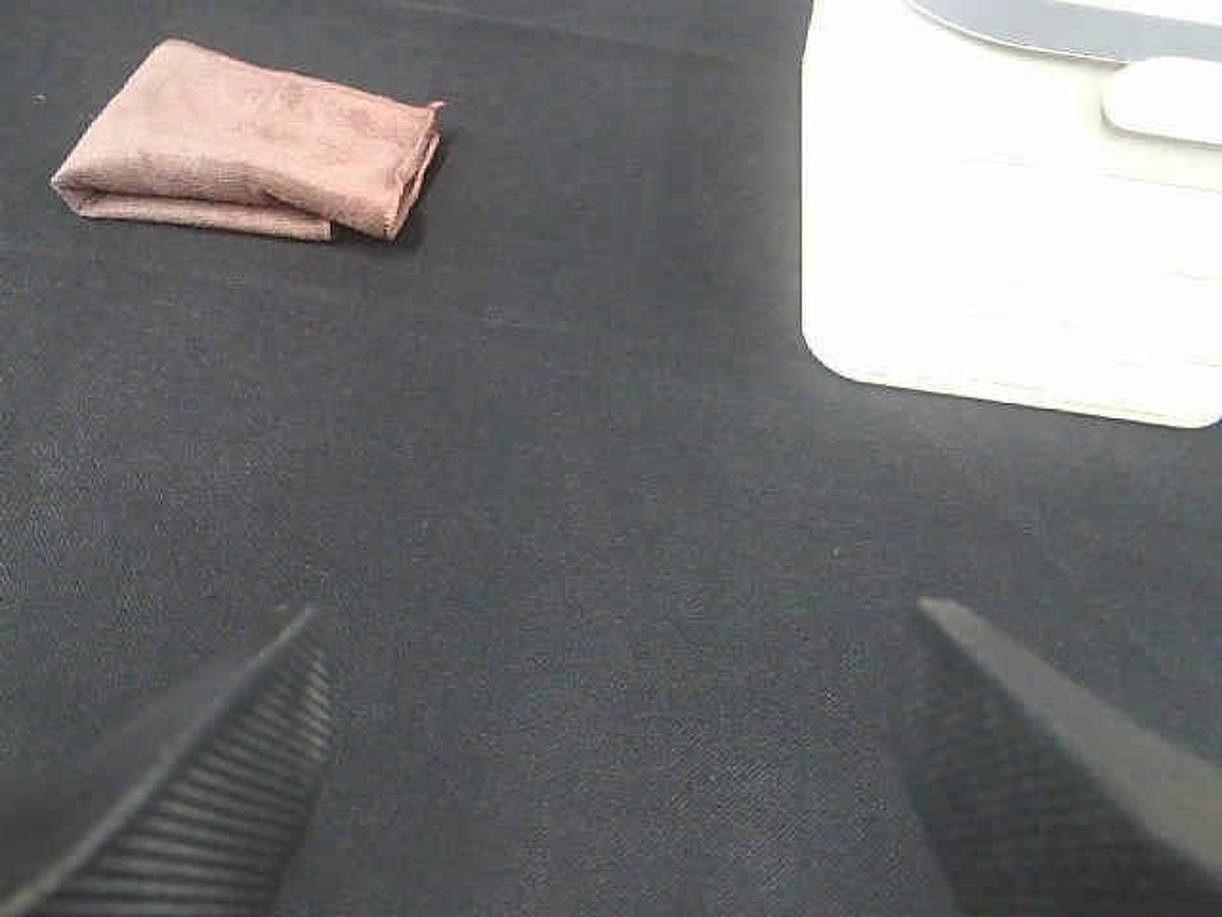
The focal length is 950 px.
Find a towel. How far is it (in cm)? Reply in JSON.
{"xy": [249, 144], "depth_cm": 43.4}
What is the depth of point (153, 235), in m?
0.445
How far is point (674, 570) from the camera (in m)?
0.366
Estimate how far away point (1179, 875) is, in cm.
7.3
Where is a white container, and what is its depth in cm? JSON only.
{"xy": [1011, 209], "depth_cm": 34.1}
